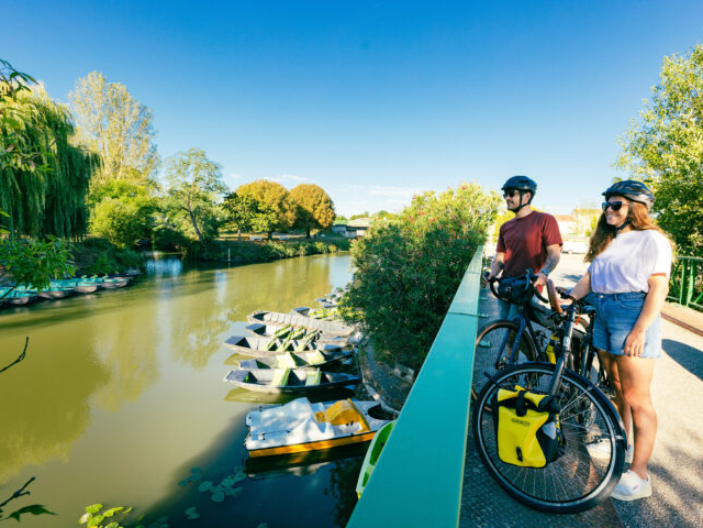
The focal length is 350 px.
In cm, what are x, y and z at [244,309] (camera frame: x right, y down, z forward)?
(-626, 268, 2047)

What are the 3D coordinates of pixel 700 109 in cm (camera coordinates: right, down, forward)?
(1296, -573, 1260)

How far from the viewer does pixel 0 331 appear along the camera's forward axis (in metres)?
14.8

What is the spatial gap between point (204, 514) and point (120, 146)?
1904 inches

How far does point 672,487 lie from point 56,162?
25910 millimetres

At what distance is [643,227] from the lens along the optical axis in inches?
76.3

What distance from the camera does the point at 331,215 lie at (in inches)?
2770

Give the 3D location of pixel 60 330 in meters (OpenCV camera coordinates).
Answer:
(-12.51, 2.87, 15.20)

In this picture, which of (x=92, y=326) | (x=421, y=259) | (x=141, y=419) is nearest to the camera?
(x=421, y=259)

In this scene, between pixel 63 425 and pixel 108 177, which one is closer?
pixel 63 425

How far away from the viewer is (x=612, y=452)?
63.8 inches

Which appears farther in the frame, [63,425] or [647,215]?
[63,425]

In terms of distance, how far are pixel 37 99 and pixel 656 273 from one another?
85.9 feet

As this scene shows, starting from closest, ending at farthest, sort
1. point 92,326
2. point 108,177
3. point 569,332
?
point 569,332, point 92,326, point 108,177

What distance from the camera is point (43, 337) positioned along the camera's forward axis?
1434cm

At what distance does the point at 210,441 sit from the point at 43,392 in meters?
6.06

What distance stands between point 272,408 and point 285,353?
3.56 m

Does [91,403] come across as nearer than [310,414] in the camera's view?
No

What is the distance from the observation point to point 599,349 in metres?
2.12

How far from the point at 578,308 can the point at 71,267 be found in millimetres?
4143

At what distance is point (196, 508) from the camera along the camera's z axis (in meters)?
6.15

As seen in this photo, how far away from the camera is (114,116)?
41669mm

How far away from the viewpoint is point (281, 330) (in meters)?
14.4
